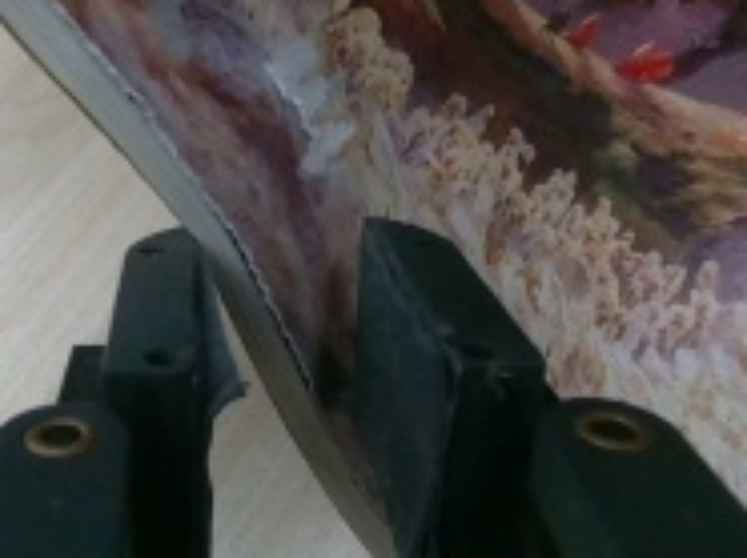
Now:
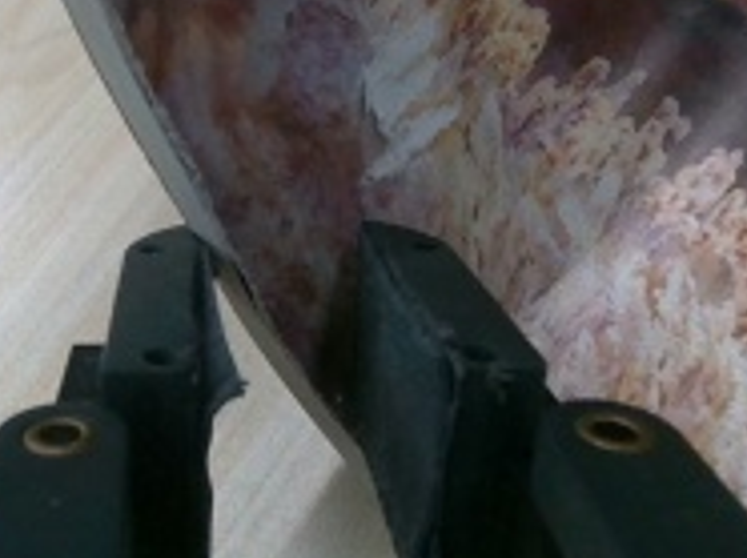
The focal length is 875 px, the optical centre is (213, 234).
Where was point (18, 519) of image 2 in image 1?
on the gripper
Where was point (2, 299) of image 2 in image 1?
[10, 334]
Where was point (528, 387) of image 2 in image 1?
on the gripper
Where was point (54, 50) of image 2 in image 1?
[58, 107]
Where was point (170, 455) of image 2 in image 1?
on the gripper
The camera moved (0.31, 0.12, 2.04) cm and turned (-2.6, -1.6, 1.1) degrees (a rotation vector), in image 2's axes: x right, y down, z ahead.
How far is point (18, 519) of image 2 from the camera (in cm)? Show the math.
Match in image 1: it moves with the camera, so can't triangulate
Depth ≈ 6.0 cm
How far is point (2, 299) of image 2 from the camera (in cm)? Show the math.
Match in image 1: (10, 334)
Lens distortion: small
Corrected for the turn = (10, 334) rotated by (2.6, 1.6, -1.1) degrees = (38, 297)
Shift in x = 38 - 2 = 36 px
Pixels from centre = 38 - 213 = -175 px
Depth = (focal length * move right - pixels from centre * move ahead) / shift = (875 * 0.31 - (-175) * 2.04) / 36 = (271.25 - (-357)) / 36 = 628.25 / 36 = 17.5 cm
